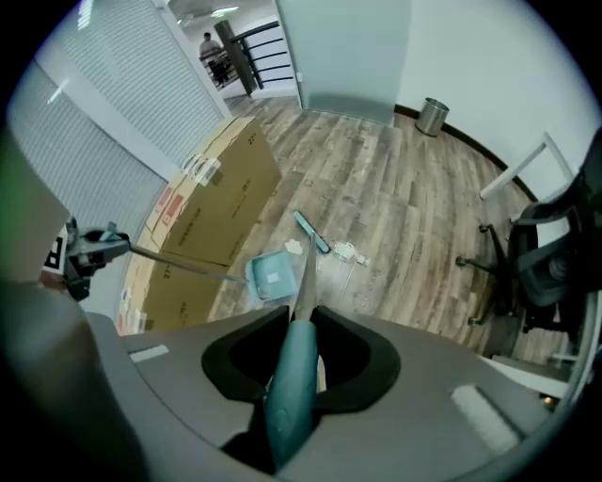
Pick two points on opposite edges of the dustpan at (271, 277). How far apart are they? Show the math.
Real span ≈ 24.8 cm
Edges: (246, 282), (294, 274)
Span in pixels = √((294 − 246)² + (282 − 274)²) = 49 px
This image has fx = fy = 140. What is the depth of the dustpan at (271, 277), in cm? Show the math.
Distance = focal length × real span ÷ span in pixels = 140 × 24.8 ÷ 49 = 70.9 cm
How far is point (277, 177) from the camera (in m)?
0.87
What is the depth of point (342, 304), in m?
0.64
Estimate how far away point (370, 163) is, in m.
0.86
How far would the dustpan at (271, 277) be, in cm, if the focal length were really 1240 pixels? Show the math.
Distance = focal length × real span ÷ span in pixels = 1240 × 24.8 ÷ 49 = 627.6 cm
